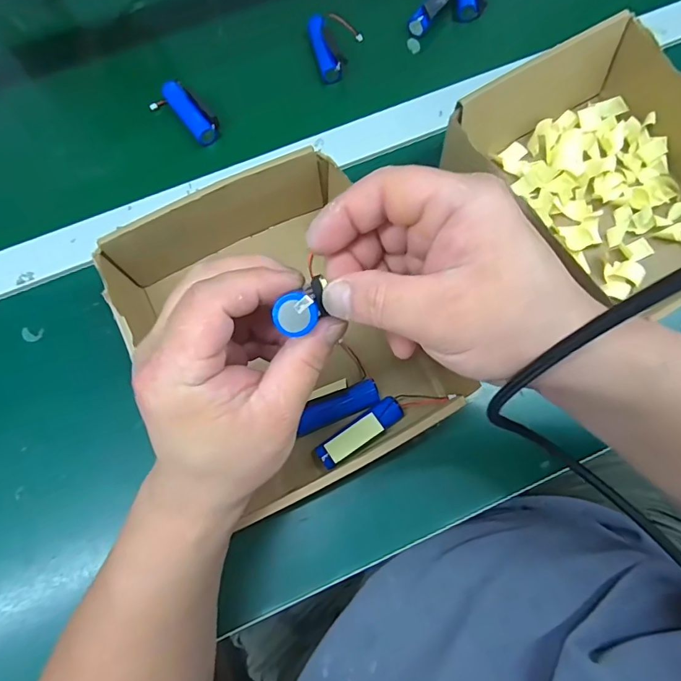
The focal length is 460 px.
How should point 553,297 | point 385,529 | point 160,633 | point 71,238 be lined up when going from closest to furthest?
point 553,297
point 160,633
point 385,529
point 71,238

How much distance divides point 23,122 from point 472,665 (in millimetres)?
899

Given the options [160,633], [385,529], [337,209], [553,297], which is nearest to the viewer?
[553,297]

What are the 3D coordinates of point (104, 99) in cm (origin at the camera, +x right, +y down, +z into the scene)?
(-40.0, -40.8, 77.5)

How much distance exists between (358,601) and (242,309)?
268 mm

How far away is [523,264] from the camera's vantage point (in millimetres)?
162

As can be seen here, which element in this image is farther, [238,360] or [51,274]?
[51,274]

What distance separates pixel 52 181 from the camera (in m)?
0.776

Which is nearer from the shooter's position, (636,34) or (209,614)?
(209,614)

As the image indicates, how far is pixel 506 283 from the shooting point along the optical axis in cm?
15.9

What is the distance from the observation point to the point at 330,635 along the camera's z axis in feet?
1.057

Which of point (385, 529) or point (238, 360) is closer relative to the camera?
point (238, 360)

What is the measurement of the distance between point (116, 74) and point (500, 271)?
0.851 meters

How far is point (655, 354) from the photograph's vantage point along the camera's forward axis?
0.577 ft

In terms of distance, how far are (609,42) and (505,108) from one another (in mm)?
89

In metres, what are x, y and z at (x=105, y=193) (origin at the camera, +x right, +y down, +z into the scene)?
(-0.433, -0.272, 0.844)

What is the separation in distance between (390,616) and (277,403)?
0.702 ft

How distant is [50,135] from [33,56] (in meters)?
0.110

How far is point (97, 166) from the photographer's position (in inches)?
32.13

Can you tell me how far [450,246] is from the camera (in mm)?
171

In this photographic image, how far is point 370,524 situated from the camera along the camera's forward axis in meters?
0.337

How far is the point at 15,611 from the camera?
11.99 inches

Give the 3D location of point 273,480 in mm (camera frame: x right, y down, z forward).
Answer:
(-46, 96, 315)
